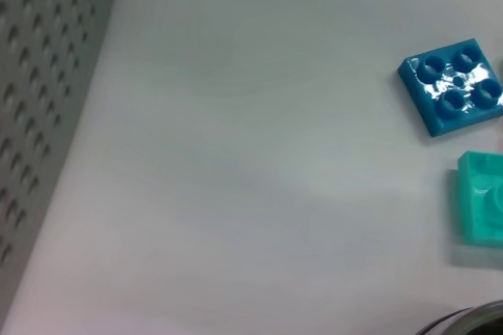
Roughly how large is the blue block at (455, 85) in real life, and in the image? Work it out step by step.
Actual size ~ 3.3 cm
Opposite edges: (416, 105), (490, 68)
Size in pixels = sqrt((490 - 416)**2 + (105 - 68)**2) = 83 px
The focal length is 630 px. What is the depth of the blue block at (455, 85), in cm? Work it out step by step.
Depth = focal length * actual size / size in pixels = 630 * 3.3 / 83 = 25.0 cm
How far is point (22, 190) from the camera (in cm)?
17.7
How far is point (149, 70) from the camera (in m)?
0.246
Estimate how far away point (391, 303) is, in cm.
21.4
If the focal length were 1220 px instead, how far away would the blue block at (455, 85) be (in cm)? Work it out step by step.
Depth = focal length * actual size / size in pixels = 1220 * 3.3 / 83 = 48.5 cm
